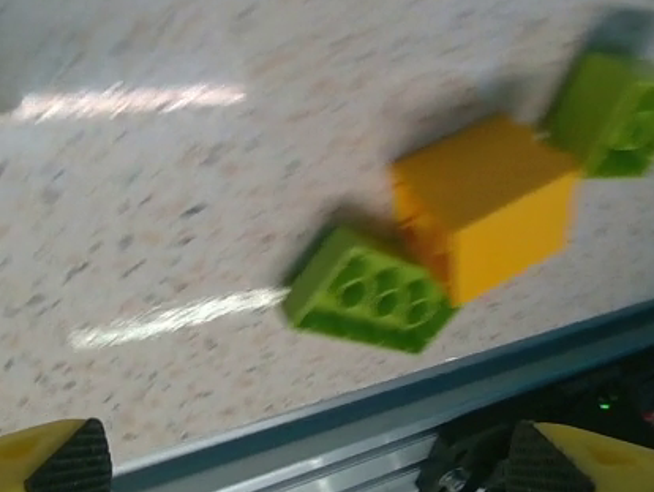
**Question:** Can you see a small green brick?
**Answer:** yes

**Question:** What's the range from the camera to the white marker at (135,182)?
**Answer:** This photo doesn't show any white marker.

**Question:** Locate the yellow-orange brick and estimate the distance from the camera (cm).
**Answer:** (484,206), 15.7 cm

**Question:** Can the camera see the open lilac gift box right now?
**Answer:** no

